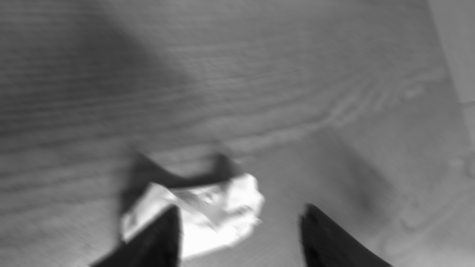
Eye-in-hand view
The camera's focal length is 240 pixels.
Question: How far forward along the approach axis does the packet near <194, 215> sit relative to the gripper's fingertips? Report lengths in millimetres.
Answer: about 57 mm

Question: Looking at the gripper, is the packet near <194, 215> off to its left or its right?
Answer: left

